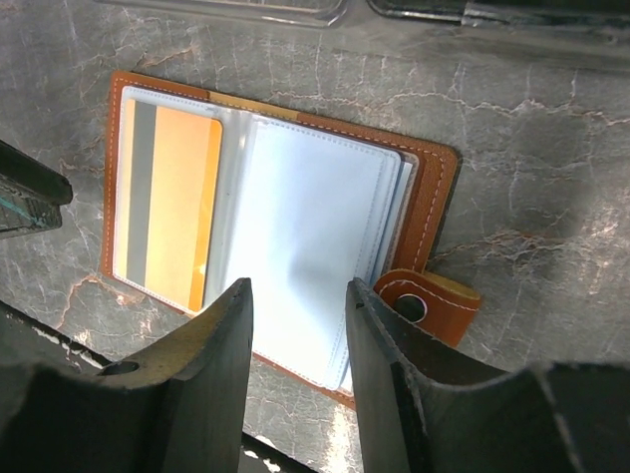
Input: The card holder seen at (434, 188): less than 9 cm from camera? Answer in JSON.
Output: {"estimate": false}
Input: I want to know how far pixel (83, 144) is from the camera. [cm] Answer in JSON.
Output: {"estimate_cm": 22.4}
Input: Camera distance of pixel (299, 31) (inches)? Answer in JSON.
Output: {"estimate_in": 6.1}
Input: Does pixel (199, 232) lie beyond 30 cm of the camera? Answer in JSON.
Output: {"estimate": false}
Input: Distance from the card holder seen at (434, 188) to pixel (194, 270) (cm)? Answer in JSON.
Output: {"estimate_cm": 11.0}
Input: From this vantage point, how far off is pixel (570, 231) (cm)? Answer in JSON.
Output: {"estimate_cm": 12.7}
